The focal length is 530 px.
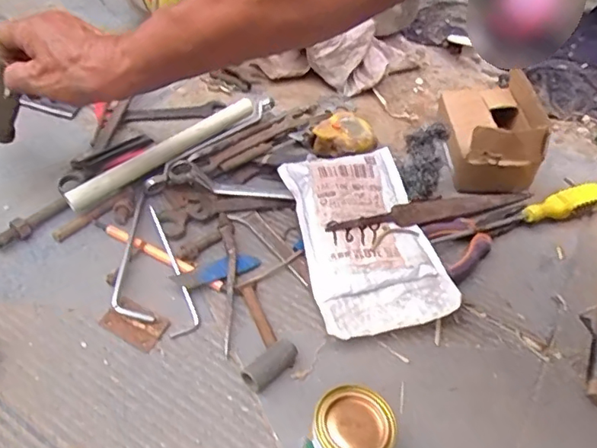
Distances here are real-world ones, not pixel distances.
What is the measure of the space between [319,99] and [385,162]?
175 millimetres

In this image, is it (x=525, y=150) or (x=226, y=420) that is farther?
(x=525, y=150)

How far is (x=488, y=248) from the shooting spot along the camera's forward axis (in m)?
0.543

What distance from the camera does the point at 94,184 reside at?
48.8 cm

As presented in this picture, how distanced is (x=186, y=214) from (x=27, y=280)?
0.154 meters

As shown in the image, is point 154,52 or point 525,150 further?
point 525,150

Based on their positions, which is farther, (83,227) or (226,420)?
(83,227)

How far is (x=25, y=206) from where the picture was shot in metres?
0.505

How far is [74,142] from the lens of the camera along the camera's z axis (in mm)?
579

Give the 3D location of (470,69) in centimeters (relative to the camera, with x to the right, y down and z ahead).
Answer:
(24.6, -22.2, 78.8)

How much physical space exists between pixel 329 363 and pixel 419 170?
22.0 cm

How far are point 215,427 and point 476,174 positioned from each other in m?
0.390

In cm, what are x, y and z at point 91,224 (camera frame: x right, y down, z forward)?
(-19.7, 0.0, 49.7)

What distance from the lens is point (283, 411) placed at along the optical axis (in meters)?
0.411

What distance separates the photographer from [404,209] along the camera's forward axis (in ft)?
1.745

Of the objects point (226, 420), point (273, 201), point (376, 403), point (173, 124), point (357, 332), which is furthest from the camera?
point (173, 124)

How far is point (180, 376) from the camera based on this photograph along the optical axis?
0.418m

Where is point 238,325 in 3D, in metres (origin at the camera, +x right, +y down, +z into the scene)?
(-0.051, 0.087, 0.454)

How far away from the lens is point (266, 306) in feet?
1.560

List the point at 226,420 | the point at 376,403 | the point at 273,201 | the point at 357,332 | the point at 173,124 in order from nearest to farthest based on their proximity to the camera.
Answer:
the point at 376,403 → the point at 226,420 → the point at 357,332 → the point at 273,201 → the point at 173,124

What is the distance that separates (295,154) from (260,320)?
221 mm

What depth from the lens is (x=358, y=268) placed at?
0.480 metres

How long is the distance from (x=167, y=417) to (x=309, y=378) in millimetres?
115
